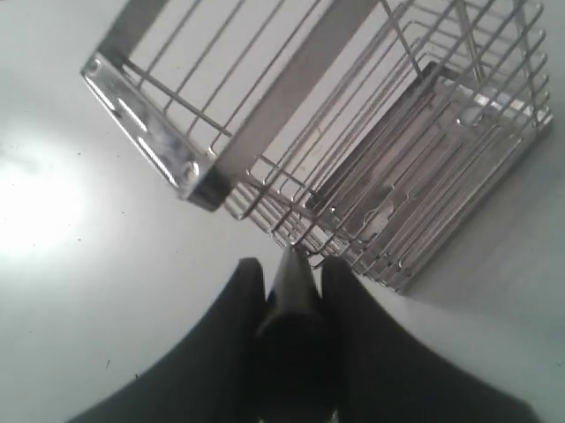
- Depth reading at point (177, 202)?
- The camera is 446 millimeters from point (177, 202).
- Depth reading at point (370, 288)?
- The camera is 312 millimeters from point (370, 288).
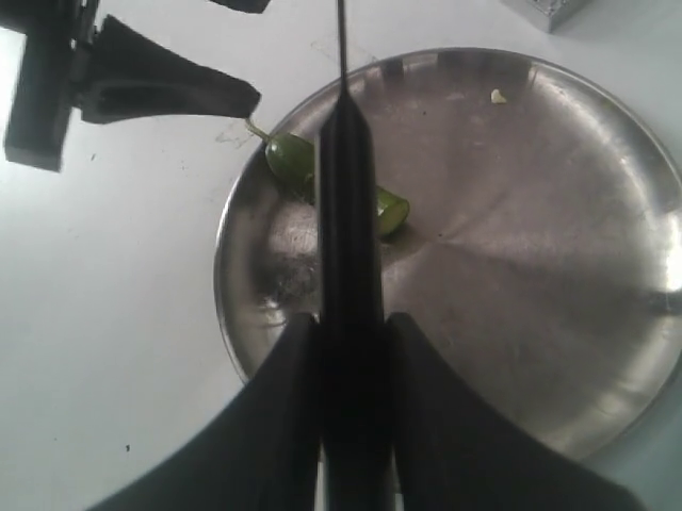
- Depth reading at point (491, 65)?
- The camera is 304 millimeters from point (491, 65).
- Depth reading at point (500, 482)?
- The camera is 60 millimeters from point (500, 482).
